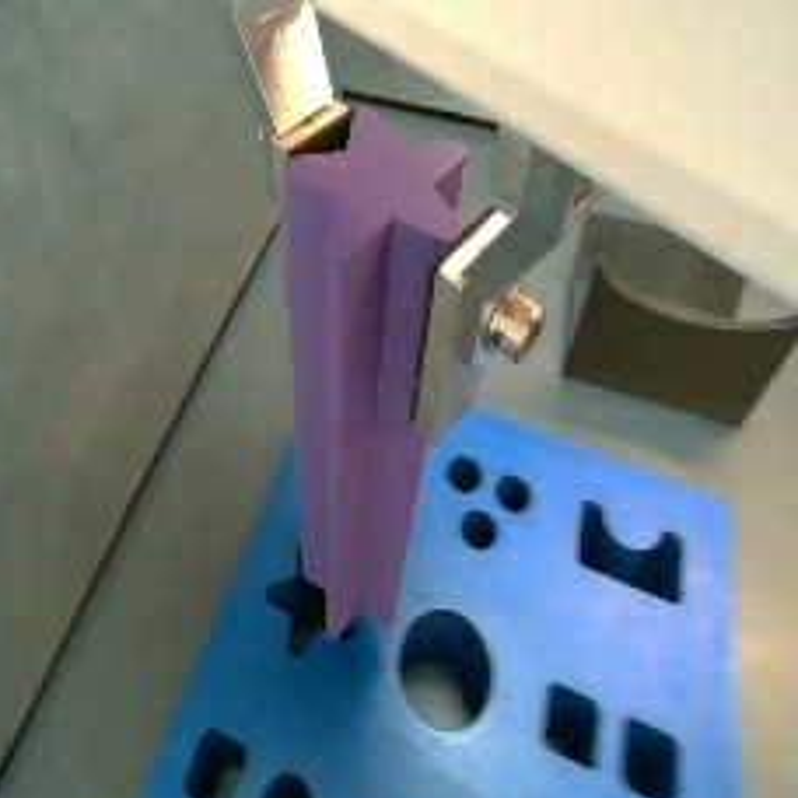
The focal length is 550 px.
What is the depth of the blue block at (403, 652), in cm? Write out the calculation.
Real span ≈ 24.4 cm
Opposite edges: (204, 652), (733, 652)
Span in pixels = 733 − 204 = 529 px
Distance from the camera = focal length × real span / span in pixels = 550 × 24.4 / 529 = 25.4 cm
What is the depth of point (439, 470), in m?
0.300
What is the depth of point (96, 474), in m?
0.330
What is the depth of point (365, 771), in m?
0.230
